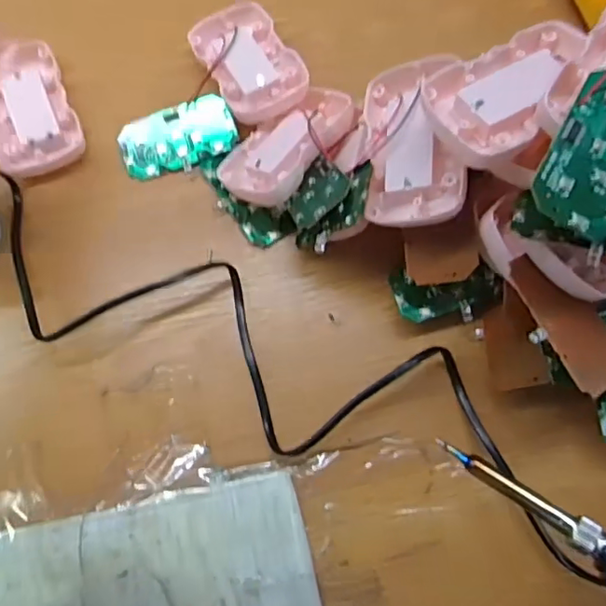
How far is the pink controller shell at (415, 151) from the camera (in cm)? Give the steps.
Edges: (414, 61), (416, 227)
Real size ≈ 8.9 cm
Apparent size = sqrt((416 - 414)^2 + (227 - 61)^2) = 166 px
Focal length ≈ 560 px
Depth = focal length * real size / apparent size = 560 * 8.9 / 166 = 30.0 cm
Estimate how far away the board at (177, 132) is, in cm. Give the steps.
Edges: (122, 159), (235, 121)
Real size ≈ 7.7 cm
Apparent size = sqrt((235 - 122)^2 + (159 - 121)^2) = 119 px
Depth = focal length * real size / apparent size = 560 * 7.7 / 119 = 36.2 cm
